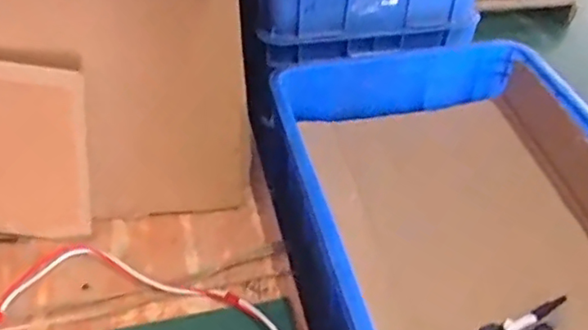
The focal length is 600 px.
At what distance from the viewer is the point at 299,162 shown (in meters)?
0.772

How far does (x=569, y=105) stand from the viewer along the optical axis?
841 mm

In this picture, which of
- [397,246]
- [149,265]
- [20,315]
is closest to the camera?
[20,315]

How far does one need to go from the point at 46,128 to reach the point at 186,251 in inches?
8.99

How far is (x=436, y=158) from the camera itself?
93.9 centimetres

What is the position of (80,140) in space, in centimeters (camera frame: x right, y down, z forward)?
(-26.0, -3.0, 73.3)

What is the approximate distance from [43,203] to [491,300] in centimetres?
60.0

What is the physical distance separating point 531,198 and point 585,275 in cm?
14.6

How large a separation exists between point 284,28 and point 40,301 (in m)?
0.616

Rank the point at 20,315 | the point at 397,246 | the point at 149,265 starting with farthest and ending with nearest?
the point at 397,246, the point at 149,265, the point at 20,315

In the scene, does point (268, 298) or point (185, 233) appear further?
point (185, 233)

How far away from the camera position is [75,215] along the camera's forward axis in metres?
0.763

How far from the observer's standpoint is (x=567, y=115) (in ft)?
2.739

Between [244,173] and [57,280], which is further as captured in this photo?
[244,173]

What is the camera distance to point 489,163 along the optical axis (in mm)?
927

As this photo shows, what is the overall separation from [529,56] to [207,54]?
19.27 inches

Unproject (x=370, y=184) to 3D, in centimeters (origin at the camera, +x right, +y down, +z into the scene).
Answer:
(11.4, 3.0, 90.4)

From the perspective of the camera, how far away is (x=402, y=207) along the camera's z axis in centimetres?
89.2

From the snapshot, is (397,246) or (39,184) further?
(397,246)

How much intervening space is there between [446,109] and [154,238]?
50.6 cm

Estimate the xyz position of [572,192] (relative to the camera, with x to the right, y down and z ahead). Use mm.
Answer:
(376, 38, 817)

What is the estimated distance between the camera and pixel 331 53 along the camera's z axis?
1.107 metres

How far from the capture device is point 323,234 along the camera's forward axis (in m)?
0.666
